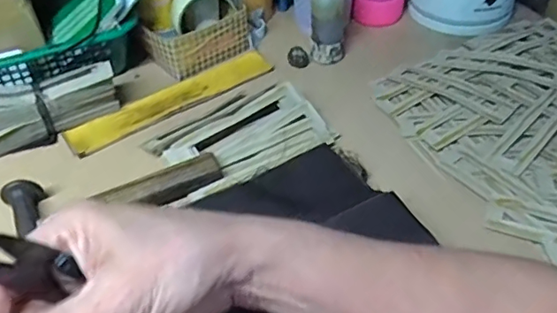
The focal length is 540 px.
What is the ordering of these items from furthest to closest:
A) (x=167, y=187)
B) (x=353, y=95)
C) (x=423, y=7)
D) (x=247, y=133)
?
(x=423, y=7) → (x=353, y=95) → (x=247, y=133) → (x=167, y=187)

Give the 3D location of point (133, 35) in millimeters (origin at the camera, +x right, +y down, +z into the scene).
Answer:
(-192, -159, 708)

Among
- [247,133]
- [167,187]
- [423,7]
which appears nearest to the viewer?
[167,187]

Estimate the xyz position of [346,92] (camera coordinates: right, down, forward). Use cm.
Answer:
(8.6, -8.1, 68.2)

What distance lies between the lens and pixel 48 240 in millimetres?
234

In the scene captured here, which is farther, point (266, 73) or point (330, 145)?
point (266, 73)

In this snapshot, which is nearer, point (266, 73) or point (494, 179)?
point (494, 179)

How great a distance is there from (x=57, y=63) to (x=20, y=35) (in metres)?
0.074

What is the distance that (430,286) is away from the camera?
27.2cm

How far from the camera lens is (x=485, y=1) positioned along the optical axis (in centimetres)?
74.5

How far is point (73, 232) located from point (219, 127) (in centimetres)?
37.8

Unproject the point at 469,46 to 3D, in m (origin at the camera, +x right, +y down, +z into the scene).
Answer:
(0.261, -0.151, 0.737)

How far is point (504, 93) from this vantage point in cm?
64.8

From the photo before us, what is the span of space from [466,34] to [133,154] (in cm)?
49.0

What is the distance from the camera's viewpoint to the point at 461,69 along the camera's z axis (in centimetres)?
69.2

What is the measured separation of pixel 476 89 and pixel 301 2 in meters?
0.280

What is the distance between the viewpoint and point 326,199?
1.726 ft

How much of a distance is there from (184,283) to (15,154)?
45.8 cm

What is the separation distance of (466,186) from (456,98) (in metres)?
0.136

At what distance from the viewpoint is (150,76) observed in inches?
28.14

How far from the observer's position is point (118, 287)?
22.4 centimetres

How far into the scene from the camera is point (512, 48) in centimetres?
71.0

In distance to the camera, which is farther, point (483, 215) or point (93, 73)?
point (93, 73)
